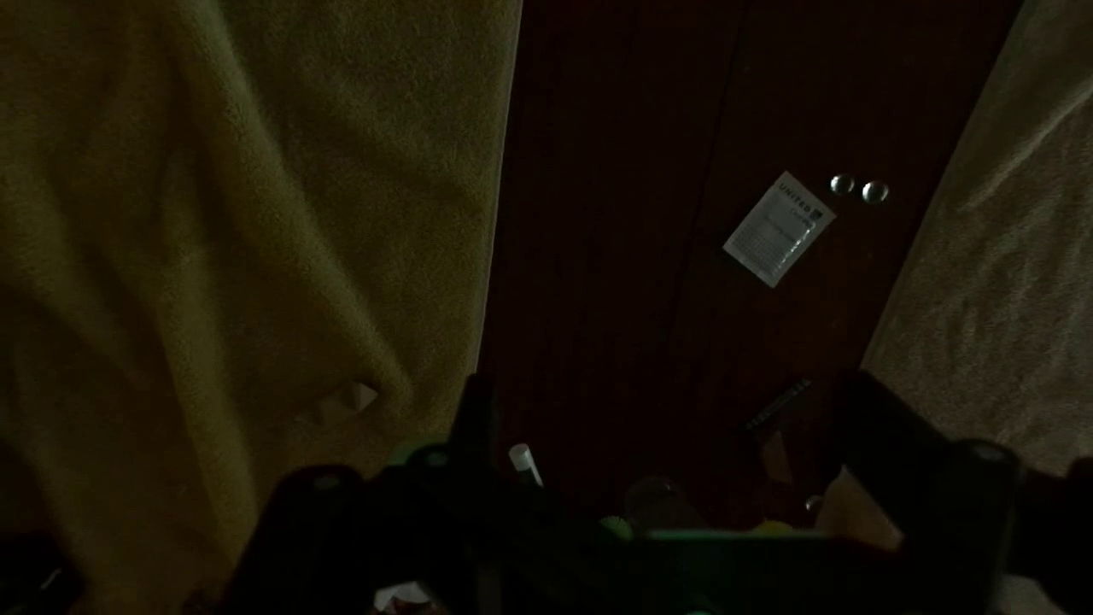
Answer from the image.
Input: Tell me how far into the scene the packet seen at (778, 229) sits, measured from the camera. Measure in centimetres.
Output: Maybe 50.9 cm.
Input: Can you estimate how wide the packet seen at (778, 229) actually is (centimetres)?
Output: Maybe 7.7 cm.
